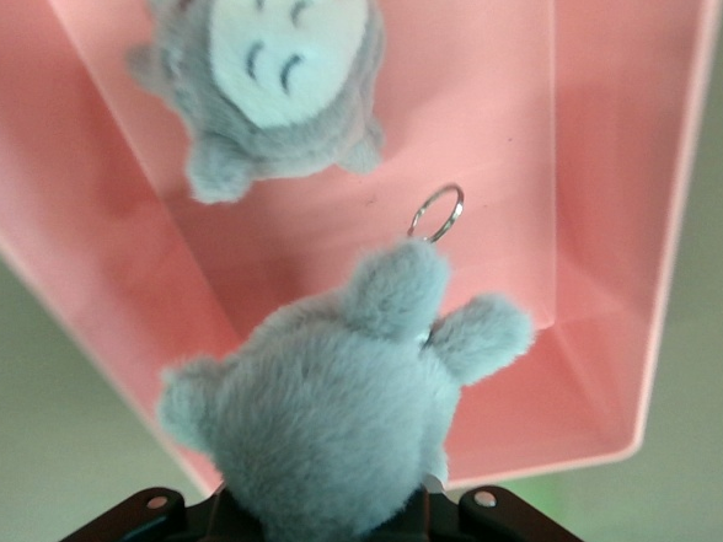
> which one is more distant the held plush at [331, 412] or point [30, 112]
point [30, 112]
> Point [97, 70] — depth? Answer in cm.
22.9
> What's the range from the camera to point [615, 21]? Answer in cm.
17.4
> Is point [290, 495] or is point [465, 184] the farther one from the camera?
point [465, 184]
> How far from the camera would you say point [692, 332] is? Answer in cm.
34.3
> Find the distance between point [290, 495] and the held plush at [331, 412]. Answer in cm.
1.9
